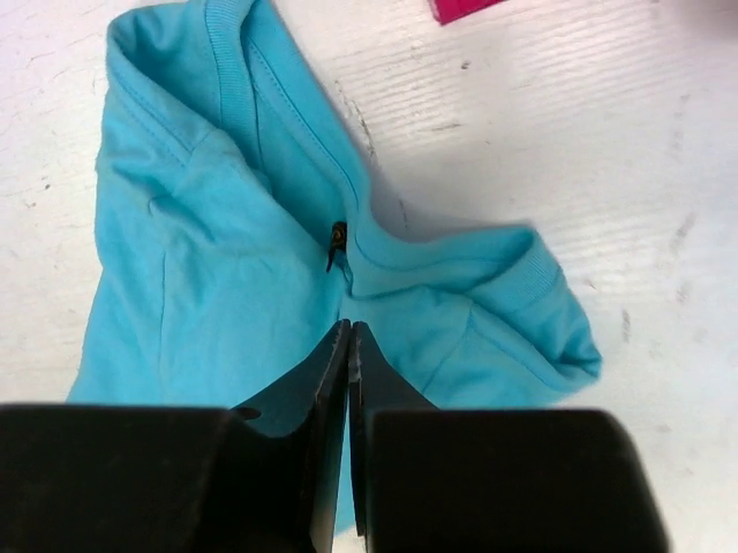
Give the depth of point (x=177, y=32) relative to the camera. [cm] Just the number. 18
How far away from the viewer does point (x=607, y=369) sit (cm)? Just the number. 20
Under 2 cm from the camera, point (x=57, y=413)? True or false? False
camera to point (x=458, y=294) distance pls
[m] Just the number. 0.19
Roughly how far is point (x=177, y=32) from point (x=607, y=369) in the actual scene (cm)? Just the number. 23
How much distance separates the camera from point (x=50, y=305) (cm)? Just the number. 26
